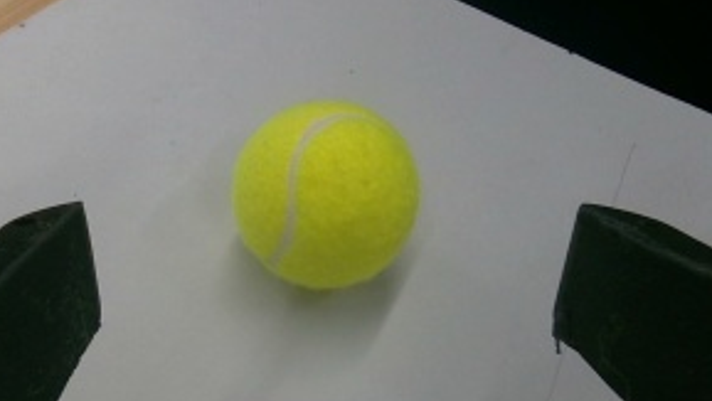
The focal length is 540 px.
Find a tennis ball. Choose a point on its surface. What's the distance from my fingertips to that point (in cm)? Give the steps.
Where the fingertips would meet: at (316, 252), depth ≈ 10.8 cm
Tennis ball: at (323, 183), depth ≈ 16.3 cm
Ahead = object depth − fingertip depth = 16.3 − 10.8 = 5.5 cm
Right of the fingertips ≈ 0.5 cm
Down from the fingertips ≈ -2.4 cm
Total distance = √(ahead² + right² + down²) = √(5.5² + 0.5² + (-2.4)²) = 6.0 cm
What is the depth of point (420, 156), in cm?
26.4
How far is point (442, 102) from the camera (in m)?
0.289
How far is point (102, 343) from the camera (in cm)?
18.7
